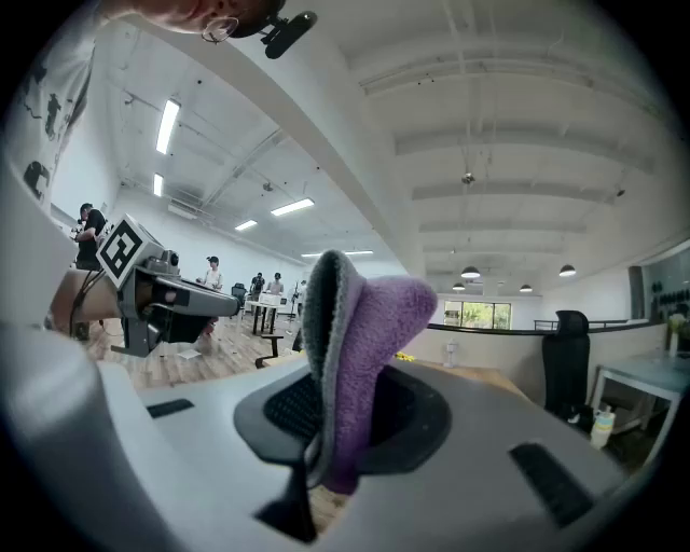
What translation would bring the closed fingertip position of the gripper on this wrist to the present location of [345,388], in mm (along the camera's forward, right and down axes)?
(-40, 8, 1)

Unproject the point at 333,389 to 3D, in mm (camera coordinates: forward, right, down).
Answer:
(65, -5, 54)

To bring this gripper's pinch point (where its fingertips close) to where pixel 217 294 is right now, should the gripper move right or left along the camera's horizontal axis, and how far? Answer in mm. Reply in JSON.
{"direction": "left", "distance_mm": 145}

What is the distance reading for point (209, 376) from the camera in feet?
4.408

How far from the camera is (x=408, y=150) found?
2142mm

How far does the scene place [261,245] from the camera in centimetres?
598.0

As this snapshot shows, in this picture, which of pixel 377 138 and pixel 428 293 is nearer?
pixel 428 293

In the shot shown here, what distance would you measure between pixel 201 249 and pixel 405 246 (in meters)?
6.083

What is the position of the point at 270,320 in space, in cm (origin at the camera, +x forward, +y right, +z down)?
(412.0, -203.2, 130.7)

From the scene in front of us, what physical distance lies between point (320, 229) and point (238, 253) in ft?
10.432

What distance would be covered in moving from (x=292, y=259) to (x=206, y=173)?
13.667ft

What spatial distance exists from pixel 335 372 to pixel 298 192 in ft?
14.511

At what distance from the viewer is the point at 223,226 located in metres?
4.894

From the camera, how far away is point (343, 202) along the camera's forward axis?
4.033 metres

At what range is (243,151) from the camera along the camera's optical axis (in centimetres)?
233.5

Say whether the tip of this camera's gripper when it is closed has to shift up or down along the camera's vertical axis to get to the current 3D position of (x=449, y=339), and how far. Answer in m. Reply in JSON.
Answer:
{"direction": "down", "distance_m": 0.406}

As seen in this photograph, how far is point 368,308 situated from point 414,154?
331.3 centimetres

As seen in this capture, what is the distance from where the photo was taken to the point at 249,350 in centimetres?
244.1

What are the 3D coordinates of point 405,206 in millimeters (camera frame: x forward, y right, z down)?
(3483, 1430, -1549)

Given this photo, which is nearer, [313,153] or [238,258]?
[313,153]

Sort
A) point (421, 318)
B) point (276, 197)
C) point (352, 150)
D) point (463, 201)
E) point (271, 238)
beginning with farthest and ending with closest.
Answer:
point (271, 238) > point (276, 197) > point (463, 201) > point (352, 150) > point (421, 318)

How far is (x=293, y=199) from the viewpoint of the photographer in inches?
160.61

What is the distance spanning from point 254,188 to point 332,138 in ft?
11.832

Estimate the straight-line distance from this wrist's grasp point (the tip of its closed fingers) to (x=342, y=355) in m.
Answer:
0.042

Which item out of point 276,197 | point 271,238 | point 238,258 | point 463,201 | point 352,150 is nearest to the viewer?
point 352,150

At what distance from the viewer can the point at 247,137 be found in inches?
80.41
